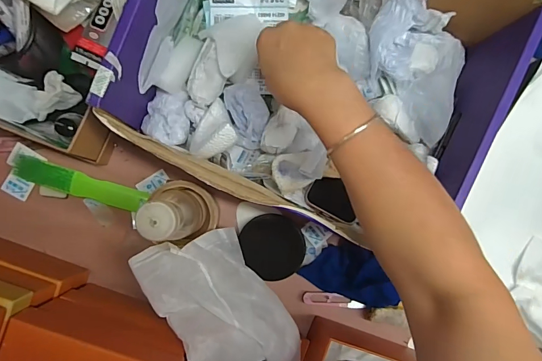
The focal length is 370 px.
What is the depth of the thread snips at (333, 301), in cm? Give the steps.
Edges: (302, 298), (364, 305)
Actual span: about 9.3 cm
Span in the image = sqrt((364 - 302)^2 + (305 - 298)^2) = 62 px
Depth = focal length * actual span / span in the image = 370 * 9.3 / 62 = 55.5 cm
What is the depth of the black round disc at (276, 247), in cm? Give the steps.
Edges: (240, 247), (306, 247)
Actual span: about 9.5 cm
Span in the image = 306 - 240 = 66 px
Depth = focal length * actual span / span in the image = 370 * 9.5 / 66 = 53.3 cm
